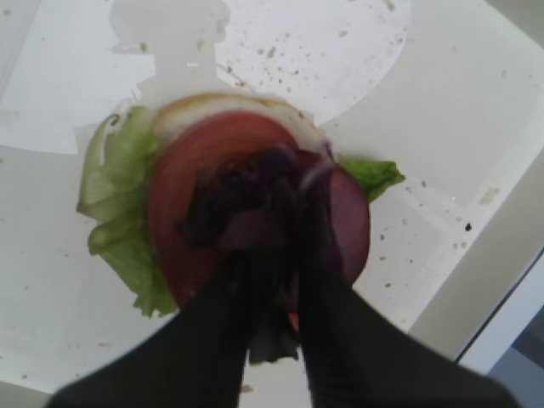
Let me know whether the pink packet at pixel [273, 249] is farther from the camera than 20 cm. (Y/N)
This photo doesn't show any pink packet.
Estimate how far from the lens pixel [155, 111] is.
14.0 cm.
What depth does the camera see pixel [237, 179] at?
12.3 cm.
